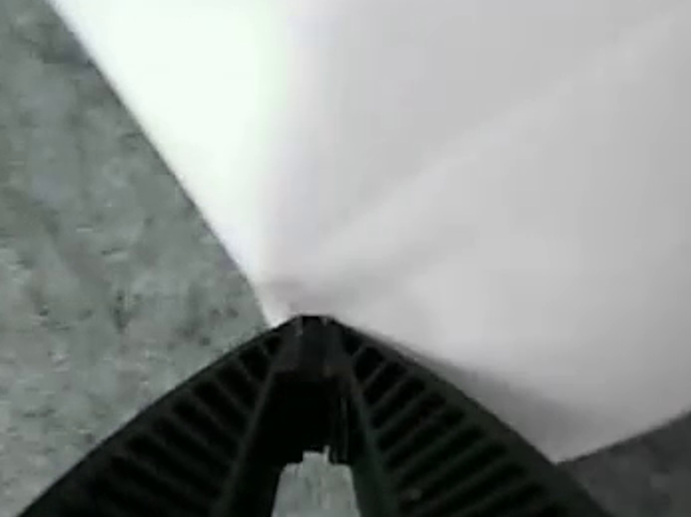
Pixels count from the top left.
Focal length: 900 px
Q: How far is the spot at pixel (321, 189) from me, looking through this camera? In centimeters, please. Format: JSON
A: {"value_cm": 14.2}
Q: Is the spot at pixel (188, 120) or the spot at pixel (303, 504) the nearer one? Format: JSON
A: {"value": "spot at pixel (188, 120)"}
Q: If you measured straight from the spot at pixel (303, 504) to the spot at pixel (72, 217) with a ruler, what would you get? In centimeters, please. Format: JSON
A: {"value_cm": 7.0}
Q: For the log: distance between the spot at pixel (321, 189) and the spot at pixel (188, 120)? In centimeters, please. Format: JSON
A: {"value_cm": 2.3}
